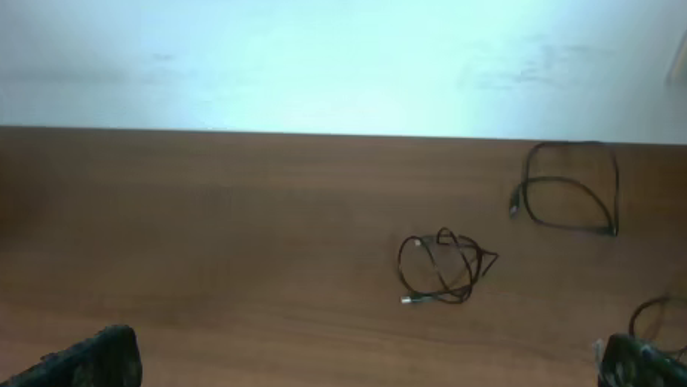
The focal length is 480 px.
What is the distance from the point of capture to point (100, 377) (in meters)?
0.085

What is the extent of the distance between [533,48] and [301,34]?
1.232 ft

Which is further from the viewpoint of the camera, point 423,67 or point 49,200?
point 49,200

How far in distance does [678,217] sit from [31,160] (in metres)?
1.199

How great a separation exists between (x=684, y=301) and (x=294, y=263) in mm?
548

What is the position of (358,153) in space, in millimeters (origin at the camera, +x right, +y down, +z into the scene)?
(30, -75, 902)

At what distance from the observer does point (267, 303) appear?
2.324 ft

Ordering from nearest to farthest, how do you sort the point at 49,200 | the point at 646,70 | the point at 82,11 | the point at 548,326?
1. the point at 548,326
2. the point at 646,70
3. the point at 82,11
4. the point at 49,200

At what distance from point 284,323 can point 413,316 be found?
17.9cm

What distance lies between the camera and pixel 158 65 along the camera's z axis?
2.985 ft

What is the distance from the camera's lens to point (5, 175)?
0.996 meters

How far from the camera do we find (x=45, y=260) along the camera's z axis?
826mm

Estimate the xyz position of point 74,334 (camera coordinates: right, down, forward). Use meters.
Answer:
(-0.383, 0.201, 0.718)

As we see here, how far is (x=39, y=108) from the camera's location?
3.490ft

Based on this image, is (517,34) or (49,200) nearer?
(517,34)

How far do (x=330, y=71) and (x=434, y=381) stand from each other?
0.529m

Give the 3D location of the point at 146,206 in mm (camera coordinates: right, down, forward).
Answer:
(-349, 23, 880)

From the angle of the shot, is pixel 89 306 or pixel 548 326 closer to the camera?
pixel 548 326

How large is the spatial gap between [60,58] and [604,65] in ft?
3.215

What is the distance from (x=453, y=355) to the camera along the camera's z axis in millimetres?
616

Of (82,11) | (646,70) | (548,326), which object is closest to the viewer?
(548,326)

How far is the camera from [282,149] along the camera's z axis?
37.06 inches

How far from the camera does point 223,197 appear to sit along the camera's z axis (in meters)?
0.869
